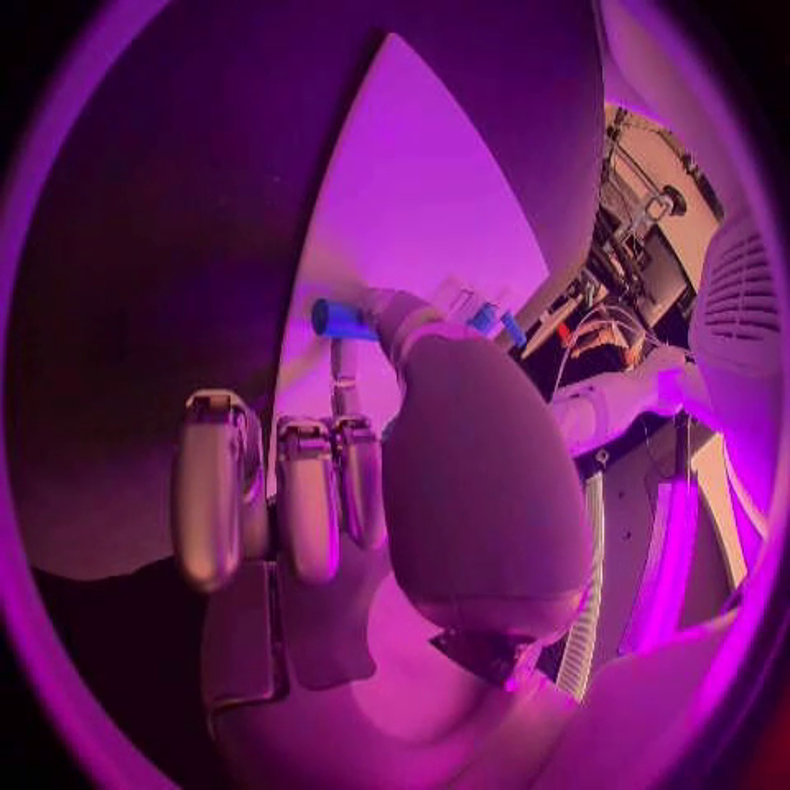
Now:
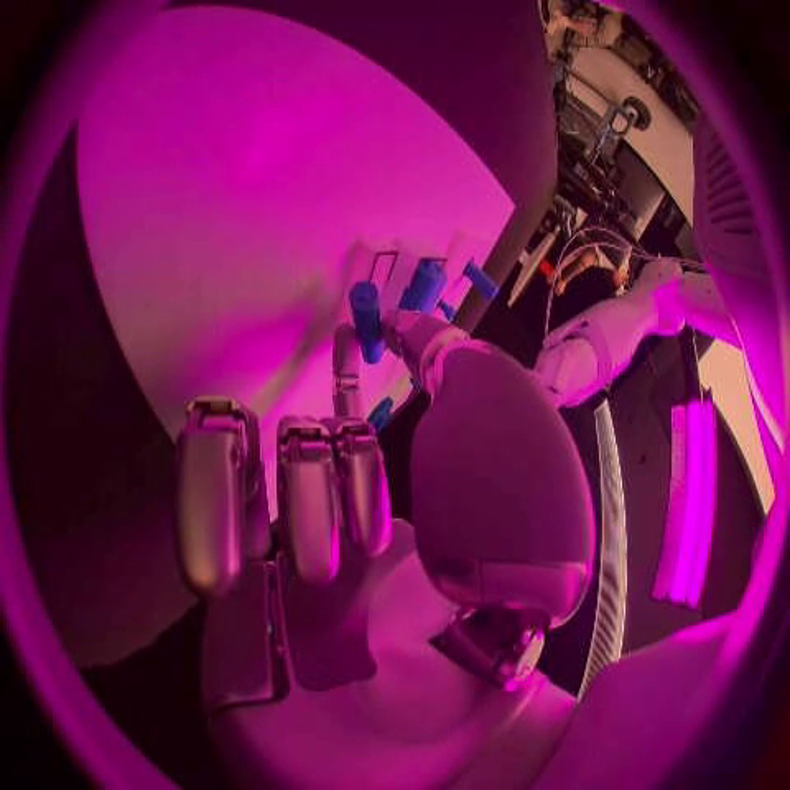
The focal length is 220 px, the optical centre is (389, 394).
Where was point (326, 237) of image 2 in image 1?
[436, 267]
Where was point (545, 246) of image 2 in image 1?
[566, 310]
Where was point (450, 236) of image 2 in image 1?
[500, 288]
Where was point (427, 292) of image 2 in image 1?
[483, 327]
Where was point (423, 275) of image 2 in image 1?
[484, 314]
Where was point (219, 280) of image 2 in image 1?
[375, 267]
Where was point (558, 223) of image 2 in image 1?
[581, 292]
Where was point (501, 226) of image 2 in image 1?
[535, 287]
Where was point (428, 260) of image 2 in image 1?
[488, 304]
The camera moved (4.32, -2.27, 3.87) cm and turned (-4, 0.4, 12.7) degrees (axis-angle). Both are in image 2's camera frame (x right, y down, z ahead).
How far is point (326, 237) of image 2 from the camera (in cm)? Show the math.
Same point in image 1: (436, 267)
Lens distortion: too large to triangulate
Depth by eye ≈ 9.1 cm
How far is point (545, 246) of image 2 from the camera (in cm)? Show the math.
Same point in image 1: (566, 310)
Lens distortion: too large to triangulate
Depth by eye ≈ 114.5 cm
